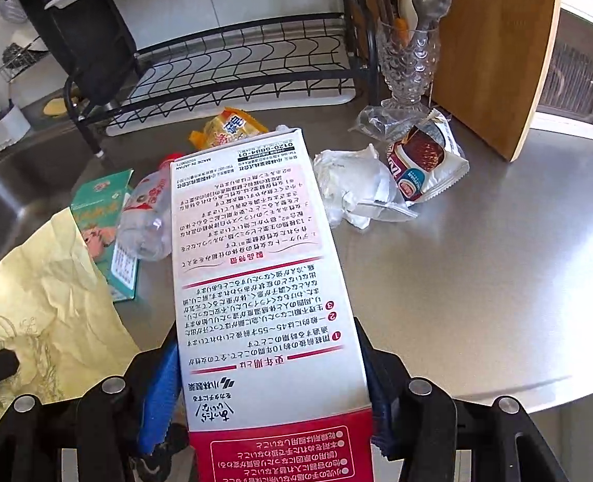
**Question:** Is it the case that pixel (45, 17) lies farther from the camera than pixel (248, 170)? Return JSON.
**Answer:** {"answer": true}

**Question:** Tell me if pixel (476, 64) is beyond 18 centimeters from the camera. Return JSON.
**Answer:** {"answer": true}

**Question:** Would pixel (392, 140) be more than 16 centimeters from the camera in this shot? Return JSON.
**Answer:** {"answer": true}

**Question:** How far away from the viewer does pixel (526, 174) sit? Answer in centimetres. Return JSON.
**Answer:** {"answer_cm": 31}

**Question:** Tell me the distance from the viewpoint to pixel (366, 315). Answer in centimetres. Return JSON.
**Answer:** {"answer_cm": 24}

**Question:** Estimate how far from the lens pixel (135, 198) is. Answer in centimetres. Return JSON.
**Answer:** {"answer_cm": 26}

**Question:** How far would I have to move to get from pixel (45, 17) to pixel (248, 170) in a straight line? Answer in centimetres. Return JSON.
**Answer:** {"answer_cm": 44}

